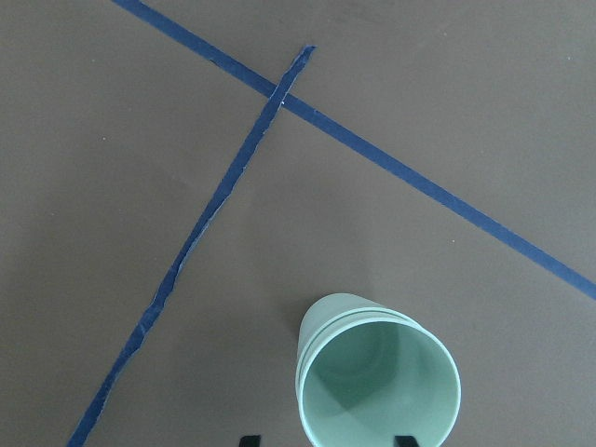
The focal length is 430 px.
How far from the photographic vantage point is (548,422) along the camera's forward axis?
12.28 inches

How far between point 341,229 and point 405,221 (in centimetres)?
4.4

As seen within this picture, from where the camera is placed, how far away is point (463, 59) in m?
0.289

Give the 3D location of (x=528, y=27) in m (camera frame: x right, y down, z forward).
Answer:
(0.155, -0.134, 0.290)

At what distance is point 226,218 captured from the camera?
28.3 cm

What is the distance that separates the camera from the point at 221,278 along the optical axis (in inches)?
11.23

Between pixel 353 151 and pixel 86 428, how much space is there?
0.254 m

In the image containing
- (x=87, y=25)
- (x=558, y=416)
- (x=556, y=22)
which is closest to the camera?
(x=87, y=25)

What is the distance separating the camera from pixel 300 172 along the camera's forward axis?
285 mm

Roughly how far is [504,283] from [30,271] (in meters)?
0.316

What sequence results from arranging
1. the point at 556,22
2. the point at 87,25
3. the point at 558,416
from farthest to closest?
the point at 558,416 → the point at 556,22 → the point at 87,25

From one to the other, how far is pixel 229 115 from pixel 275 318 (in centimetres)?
13.7

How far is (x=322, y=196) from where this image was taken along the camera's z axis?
0.287m

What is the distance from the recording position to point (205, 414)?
29.0 centimetres

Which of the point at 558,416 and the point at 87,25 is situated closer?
the point at 87,25

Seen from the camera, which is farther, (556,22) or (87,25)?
(556,22)

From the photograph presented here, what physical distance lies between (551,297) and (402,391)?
0.136m

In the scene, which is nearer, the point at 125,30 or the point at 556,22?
the point at 125,30

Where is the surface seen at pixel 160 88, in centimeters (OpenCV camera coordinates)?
(-8.7, -8.7, 27.5)

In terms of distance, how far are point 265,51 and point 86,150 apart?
13.0cm

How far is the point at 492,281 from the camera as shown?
0.986 feet

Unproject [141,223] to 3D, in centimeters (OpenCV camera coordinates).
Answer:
(-10.1, -0.1, 27.9)

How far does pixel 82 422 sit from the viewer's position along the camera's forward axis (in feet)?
0.929
